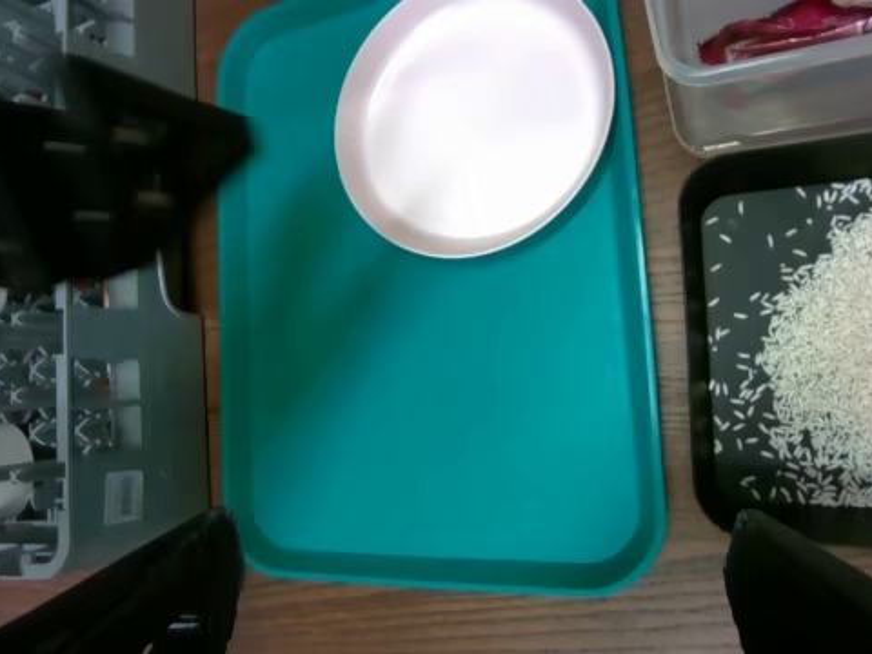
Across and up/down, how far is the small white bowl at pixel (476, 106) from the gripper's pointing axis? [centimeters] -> Go 0.5 cm to the left and 4.2 cm up.
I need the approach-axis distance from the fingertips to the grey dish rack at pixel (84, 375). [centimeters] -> Something like 25.0 cm.
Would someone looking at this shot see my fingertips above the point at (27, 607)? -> Yes.
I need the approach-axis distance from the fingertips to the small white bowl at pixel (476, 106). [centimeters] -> Something like 33.2 cm.
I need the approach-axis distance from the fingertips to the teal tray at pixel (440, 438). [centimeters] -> Something like 24.0 cm.
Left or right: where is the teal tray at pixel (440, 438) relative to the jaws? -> I'm going with left.
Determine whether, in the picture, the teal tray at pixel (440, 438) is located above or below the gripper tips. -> The teal tray at pixel (440, 438) appears above the gripper tips in the picture.
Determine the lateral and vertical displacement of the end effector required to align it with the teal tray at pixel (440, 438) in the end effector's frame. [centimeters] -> In gripper coordinates, pointing the fingers straight at the teal tray at pixel (440, 438) calls for a shift of 2.8 cm to the left and 15.1 cm down.
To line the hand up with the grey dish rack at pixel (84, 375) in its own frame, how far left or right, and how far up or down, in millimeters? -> The sideways and vertical offset from the gripper's axis to the grey dish rack at pixel (84, 375) is 253 mm to the left and 112 mm down.
